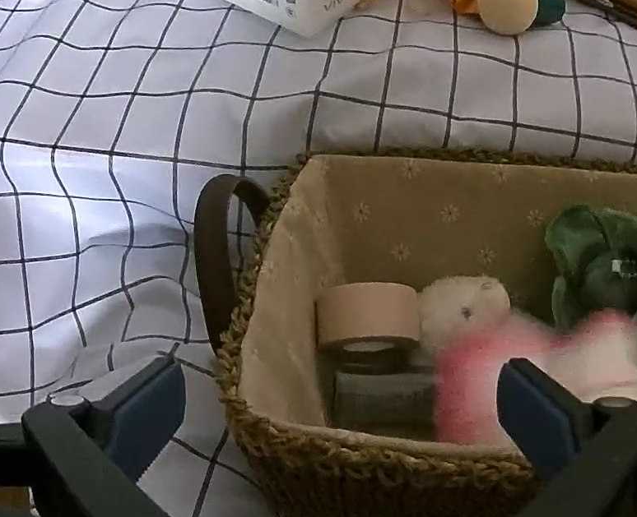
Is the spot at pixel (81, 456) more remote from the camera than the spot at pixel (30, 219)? no
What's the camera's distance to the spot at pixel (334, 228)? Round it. 31 cm
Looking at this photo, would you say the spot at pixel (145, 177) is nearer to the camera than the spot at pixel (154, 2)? yes
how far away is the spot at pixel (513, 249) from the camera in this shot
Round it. 31 cm
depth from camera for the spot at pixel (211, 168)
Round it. 30 cm
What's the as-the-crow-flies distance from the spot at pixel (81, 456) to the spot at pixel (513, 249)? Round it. 27 cm
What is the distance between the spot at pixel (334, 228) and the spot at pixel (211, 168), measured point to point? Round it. 7 cm
